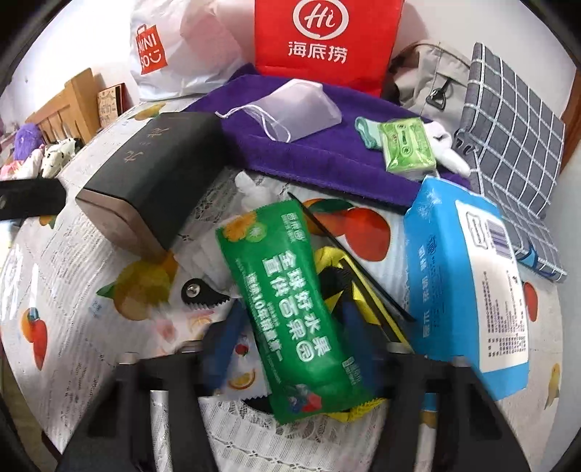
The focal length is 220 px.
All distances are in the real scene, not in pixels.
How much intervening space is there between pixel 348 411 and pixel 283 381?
0.04 m

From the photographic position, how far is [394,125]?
0.20m

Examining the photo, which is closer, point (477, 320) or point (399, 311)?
point (477, 320)

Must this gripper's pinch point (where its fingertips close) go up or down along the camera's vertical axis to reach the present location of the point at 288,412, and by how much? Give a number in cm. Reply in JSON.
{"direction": "down", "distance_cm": 4.9}

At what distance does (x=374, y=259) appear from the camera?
6.58 inches

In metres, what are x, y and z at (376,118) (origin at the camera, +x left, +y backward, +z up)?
(-0.119, -0.277, 0.190)

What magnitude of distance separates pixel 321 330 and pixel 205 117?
7.06 inches

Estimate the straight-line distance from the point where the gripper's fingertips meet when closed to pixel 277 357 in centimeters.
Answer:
3.5

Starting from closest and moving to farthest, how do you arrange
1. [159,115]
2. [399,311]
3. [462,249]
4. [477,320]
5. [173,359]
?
[173,359]
[477,320]
[462,249]
[399,311]
[159,115]

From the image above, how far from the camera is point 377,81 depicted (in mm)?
264

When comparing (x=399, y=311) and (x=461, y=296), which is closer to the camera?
(x=461, y=296)

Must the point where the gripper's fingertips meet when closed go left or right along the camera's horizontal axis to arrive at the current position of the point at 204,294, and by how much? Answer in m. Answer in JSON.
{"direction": "left", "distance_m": 0.061}

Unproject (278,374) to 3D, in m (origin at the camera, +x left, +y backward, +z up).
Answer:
(0.008, -0.099, -0.064)

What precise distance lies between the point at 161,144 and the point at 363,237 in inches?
6.87

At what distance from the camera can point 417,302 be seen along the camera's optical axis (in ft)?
0.44

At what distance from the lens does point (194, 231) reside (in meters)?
0.17

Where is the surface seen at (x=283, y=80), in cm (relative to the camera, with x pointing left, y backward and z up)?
(1.9, -28.5, 26.7)

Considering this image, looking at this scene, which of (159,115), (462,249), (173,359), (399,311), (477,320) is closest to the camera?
(173,359)

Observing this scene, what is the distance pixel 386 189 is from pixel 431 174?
0.07 m

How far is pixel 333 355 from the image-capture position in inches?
3.85

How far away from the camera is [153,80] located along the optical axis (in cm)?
26.2

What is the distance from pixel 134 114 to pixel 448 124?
551 mm

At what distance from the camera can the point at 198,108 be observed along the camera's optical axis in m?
0.23

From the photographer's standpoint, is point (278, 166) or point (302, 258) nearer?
point (302, 258)

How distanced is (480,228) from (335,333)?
0.12 metres

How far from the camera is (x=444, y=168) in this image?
0.639 feet

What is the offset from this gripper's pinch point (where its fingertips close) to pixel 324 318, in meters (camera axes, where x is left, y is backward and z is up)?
(-0.013, 0.025, 0.002)
